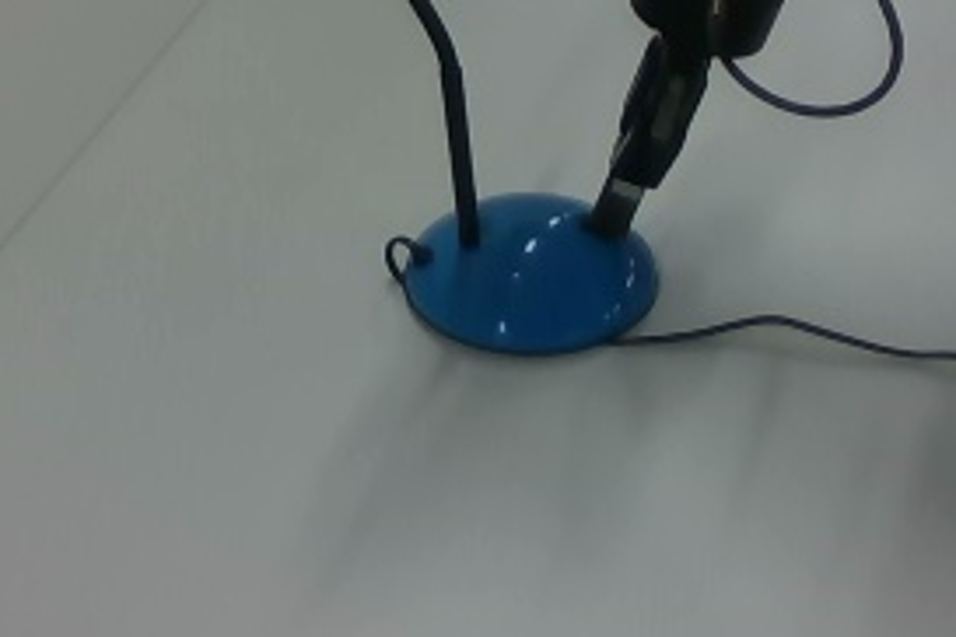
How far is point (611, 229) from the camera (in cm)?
115.1
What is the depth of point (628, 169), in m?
1.113
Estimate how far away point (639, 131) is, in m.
1.068
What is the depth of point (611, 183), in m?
1.145
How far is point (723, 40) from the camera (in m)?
1.063
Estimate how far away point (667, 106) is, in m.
1.075
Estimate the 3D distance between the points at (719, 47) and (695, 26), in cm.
1.7
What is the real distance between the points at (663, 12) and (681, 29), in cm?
1.2
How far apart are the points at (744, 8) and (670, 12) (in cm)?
3.6
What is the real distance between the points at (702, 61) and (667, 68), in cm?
1.8
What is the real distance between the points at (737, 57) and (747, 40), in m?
0.010
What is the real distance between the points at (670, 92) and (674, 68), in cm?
1.3
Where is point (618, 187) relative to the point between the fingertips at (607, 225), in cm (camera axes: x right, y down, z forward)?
0.2, -2.0, -2.8
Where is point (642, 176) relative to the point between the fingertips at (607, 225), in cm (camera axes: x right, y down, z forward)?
1.2, -2.5, -5.3
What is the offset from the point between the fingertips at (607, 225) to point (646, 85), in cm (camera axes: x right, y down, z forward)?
1.2, -7.2, -6.4
